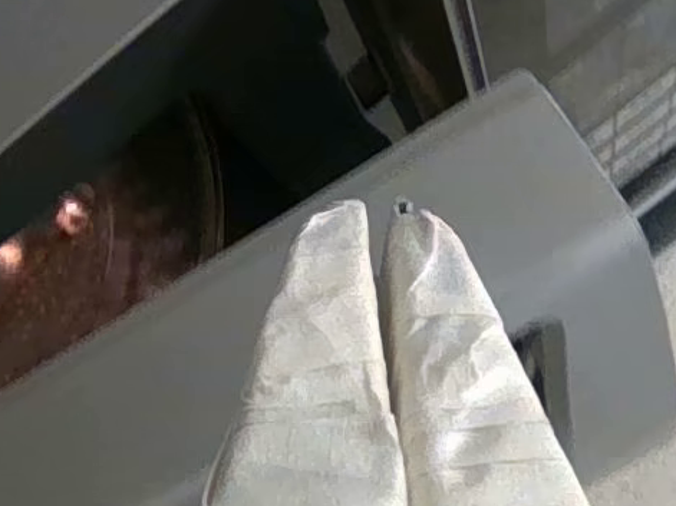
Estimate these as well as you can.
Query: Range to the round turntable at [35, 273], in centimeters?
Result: 42.1cm.
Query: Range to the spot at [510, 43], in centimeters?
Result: 21.4cm.
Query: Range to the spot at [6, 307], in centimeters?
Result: 42.1cm.
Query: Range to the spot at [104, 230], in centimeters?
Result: 41.8cm.
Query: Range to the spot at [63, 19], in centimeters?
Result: 16.9cm.
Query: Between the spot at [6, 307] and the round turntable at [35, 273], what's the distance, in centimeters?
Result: 2.1cm.
